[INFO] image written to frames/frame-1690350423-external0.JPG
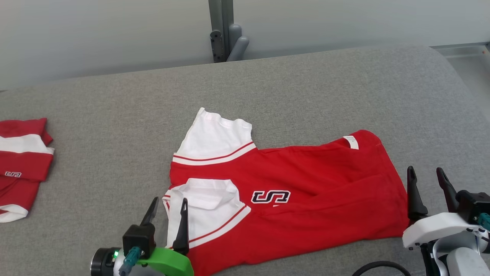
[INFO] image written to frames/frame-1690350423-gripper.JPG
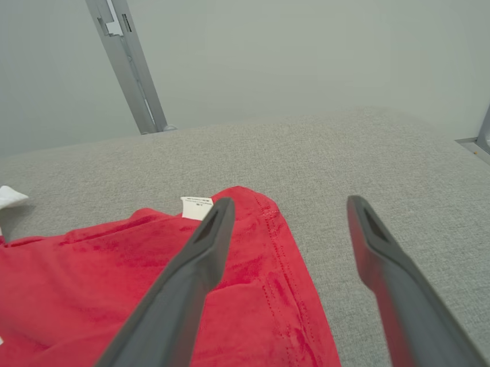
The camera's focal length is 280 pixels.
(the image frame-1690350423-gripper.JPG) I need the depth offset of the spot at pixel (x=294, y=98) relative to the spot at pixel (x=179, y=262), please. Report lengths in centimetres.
62.5

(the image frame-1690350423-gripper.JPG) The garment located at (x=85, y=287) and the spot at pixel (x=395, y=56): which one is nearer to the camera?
garment located at (x=85, y=287)

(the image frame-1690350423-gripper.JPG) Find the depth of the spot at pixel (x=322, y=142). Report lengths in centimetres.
35.2

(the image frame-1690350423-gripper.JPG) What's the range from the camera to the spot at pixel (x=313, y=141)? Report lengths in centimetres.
35.7

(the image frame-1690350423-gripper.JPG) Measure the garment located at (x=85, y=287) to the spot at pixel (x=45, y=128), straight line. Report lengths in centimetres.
64.1

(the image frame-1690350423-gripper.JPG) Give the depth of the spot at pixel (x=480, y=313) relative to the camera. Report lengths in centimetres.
16.7

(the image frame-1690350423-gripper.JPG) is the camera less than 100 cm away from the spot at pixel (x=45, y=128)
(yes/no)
yes

